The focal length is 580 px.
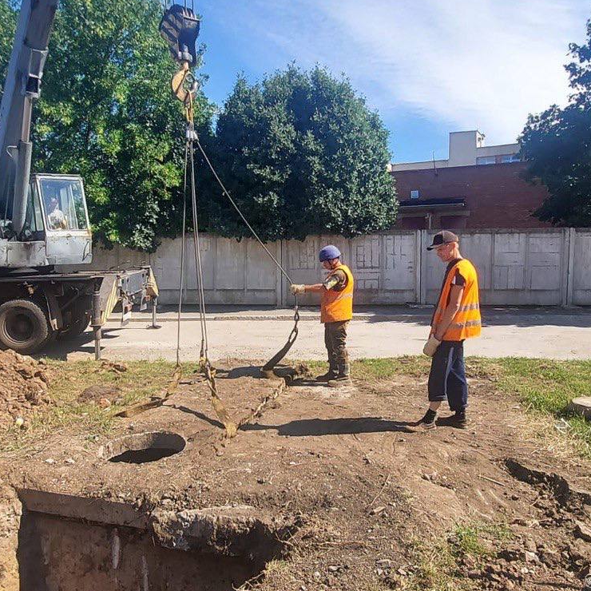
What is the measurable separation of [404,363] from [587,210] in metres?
11.6

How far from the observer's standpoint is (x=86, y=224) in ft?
34.8

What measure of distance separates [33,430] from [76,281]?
4.45 meters

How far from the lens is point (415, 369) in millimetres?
7966

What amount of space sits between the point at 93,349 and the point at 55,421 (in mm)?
4435

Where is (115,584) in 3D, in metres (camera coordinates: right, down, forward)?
(-1.31, 2.11, 4.14)

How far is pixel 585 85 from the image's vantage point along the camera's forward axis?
1632cm

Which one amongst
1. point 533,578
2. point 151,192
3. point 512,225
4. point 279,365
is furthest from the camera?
point 512,225

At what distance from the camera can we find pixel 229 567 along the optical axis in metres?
3.76

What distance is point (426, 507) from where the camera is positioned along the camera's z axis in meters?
3.69

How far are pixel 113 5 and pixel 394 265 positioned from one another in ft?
36.6

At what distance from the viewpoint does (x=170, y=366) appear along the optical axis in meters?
8.48

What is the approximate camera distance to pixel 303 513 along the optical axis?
375 centimetres

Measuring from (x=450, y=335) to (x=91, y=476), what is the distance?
3.20 meters

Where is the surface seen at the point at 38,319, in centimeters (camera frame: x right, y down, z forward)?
(-421, 40, 940)

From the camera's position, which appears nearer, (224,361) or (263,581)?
(263,581)

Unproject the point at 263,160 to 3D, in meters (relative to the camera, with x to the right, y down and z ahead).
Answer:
(-0.94, -3.87, 16.68)

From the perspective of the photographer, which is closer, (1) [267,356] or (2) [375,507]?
(2) [375,507]

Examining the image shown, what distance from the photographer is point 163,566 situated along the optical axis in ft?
13.0

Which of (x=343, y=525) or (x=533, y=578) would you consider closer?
(x=533, y=578)

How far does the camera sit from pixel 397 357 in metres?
8.92

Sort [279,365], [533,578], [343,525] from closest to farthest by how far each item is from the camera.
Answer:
[533,578] → [343,525] → [279,365]

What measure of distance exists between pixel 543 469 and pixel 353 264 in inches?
517
